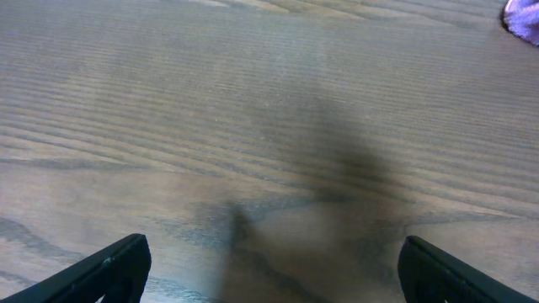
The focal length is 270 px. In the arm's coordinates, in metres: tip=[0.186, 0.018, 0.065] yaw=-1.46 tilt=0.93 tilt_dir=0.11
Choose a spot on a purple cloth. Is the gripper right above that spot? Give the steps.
Purple cloth: at (520, 25)
Spot straight below the gripper: (269, 267)
Offset right in the picture ≈ 0.229 m
Offset up in the picture ≈ 0.206 m
Picture right, in the arm's axes = (cos(yaw), sin(yaw)) = (cos(-1.46), sin(-1.46)) = (0.111, -0.994)
Picture up, in the arm's axes = (-sin(yaw), cos(yaw)) = (0.994, 0.111)
Move = offset right × picture right + offset up × picture up = 0.229 × (0.111, -0.994) + 0.206 × (0.994, 0.111) = (0.230, -0.205) m
Target = tip + move = (0.186, 0.018) + (0.230, -0.205) = (0.416, -0.187) m
Length of the move = √(0.230² + (-0.205)²) = 0.308 m
Lined up (within 0.02 m)? 0.308 ≥ 0.02, so no
